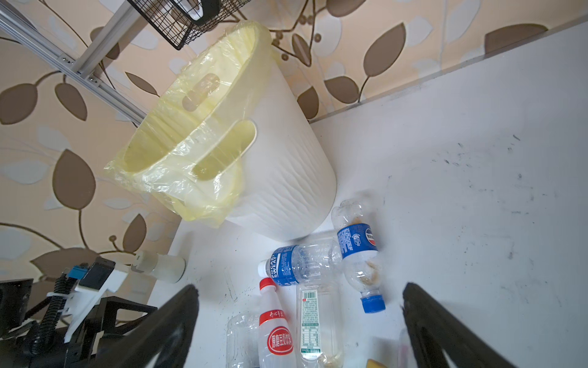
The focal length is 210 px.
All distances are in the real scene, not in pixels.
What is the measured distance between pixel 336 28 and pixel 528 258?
477 millimetres

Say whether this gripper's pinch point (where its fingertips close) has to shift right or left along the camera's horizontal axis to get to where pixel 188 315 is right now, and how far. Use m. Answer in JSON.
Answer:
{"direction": "left", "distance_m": 0.050}

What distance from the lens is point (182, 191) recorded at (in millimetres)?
234

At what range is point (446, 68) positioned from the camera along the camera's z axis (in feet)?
1.52

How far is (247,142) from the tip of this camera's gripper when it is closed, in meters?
0.19

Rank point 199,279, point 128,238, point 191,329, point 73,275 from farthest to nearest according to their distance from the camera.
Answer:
point 128,238 → point 199,279 → point 73,275 → point 191,329

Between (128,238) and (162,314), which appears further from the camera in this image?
(128,238)

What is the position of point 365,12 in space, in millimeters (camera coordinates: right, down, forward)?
(132, -310, 408)

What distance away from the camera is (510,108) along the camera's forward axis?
352 millimetres

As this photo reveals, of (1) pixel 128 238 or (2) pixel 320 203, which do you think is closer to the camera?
(2) pixel 320 203

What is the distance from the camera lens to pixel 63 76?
0.57 m

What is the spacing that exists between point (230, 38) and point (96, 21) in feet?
1.35

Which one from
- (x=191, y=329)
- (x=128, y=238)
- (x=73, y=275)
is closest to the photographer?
(x=191, y=329)

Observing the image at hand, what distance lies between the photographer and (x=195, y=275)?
559mm

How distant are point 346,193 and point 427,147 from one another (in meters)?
0.17

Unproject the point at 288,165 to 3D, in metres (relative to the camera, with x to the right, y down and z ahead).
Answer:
(-0.015, -0.021, 0.305)

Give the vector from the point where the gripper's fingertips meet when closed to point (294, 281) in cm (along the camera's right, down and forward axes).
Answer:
(-0.8, 11.0, 25.7)

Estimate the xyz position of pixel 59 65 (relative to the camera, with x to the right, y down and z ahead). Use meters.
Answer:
(-0.651, -0.291, 0.559)

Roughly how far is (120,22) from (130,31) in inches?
1.16

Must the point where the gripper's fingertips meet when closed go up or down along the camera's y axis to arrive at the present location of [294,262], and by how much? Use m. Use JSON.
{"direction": "down", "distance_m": 0.079}

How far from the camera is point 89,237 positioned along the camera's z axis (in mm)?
581

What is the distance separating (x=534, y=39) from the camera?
0.39 m

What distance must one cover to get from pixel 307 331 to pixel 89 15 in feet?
2.52

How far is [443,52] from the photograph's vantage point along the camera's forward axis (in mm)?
443

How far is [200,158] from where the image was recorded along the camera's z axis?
22.1 centimetres

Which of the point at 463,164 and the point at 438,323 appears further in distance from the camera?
the point at 463,164

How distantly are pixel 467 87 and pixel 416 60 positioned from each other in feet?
0.39
